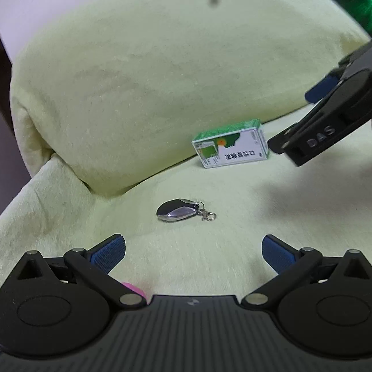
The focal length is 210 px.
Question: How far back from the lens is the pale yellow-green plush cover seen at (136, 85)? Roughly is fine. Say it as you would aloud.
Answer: Fourteen inches

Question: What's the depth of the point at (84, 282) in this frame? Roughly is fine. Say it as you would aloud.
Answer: Three inches

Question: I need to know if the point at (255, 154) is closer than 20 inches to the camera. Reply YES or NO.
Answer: YES

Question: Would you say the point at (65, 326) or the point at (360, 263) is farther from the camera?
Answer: The point at (360, 263)

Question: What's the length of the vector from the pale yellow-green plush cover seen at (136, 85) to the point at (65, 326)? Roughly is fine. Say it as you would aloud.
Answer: Fifteen inches

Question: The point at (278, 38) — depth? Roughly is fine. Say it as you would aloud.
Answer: Thirteen inches

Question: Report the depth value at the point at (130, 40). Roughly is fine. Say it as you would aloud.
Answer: Twelve inches

